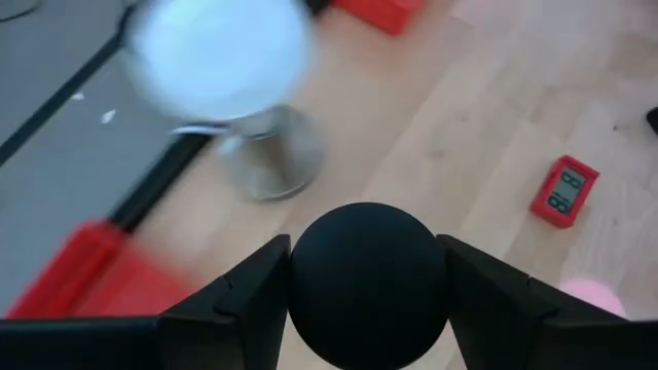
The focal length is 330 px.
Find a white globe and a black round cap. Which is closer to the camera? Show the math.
White globe: pixel (218, 52), depth ≈ 16.2 cm
Black round cap: pixel (368, 287), depth ≈ 8.7 cm
Depths: 8.7 < 16.2
Closer: black round cap
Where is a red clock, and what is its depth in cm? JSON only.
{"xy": [558, 201], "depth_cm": 29.7}
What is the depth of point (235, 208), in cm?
31.7
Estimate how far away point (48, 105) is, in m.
1.29
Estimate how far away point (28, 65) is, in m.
1.36
